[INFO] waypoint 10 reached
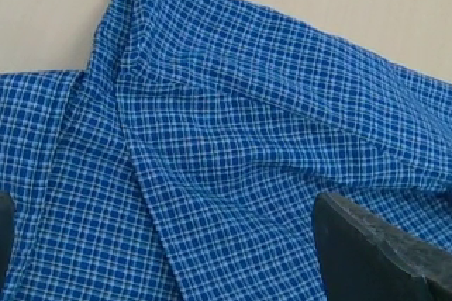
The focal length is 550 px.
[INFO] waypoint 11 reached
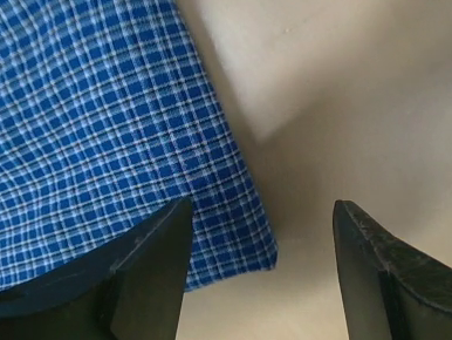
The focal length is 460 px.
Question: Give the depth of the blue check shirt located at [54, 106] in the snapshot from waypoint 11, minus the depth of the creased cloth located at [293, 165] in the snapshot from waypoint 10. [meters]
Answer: -0.154

